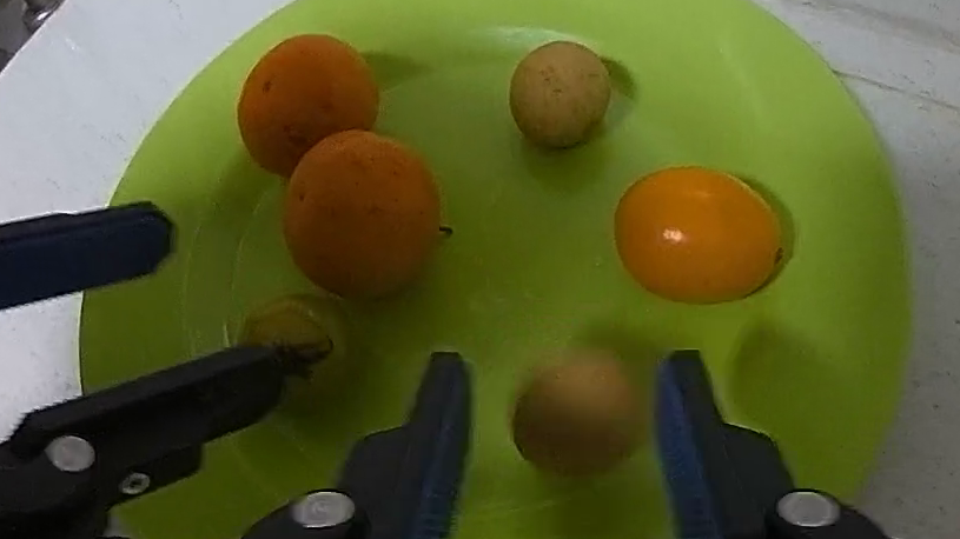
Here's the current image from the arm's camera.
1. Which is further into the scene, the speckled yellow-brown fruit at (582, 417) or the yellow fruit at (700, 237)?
the yellow fruit
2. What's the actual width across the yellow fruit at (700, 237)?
3.7 centimeters
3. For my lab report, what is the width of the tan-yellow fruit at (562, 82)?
2.7 centimeters
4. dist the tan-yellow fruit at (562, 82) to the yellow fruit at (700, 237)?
5.8 centimeters
